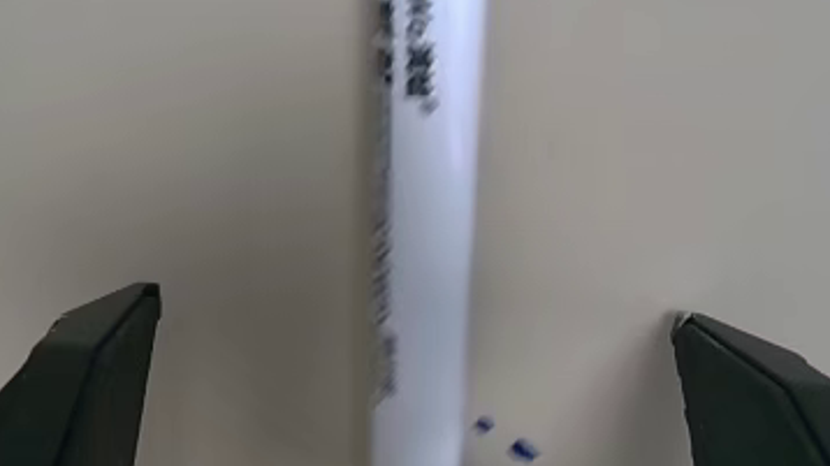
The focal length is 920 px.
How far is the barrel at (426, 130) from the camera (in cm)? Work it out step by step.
Physical size: about 1.4 cm
Edge pixels: (372, 128), (479, 132)
Size in the image = sqrt((479 - 372)^2 + (132 - 128)^2) = 107 px
Distance = focal length * physical size / size in the image = 920 * 1.4 / 107 = 12.0 cm
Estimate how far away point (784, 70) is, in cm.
11.1
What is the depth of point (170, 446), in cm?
17.6
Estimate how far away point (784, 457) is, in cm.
9.5
